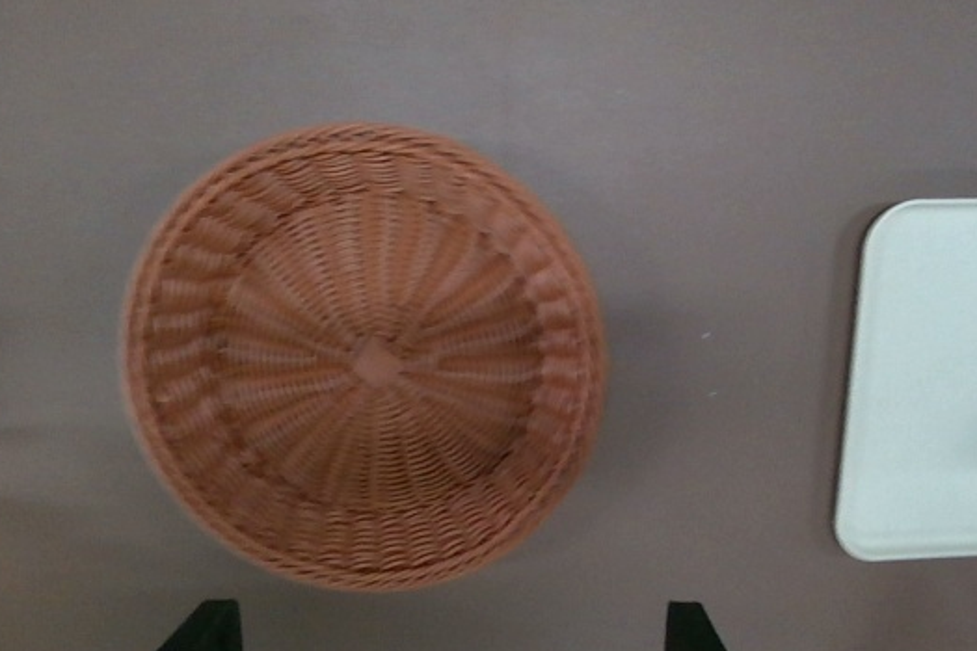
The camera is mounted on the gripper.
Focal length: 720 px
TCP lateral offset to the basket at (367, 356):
left 82 mm
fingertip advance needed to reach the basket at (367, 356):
323 mm
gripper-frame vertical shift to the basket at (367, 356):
up 16 mm
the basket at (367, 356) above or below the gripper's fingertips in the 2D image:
above
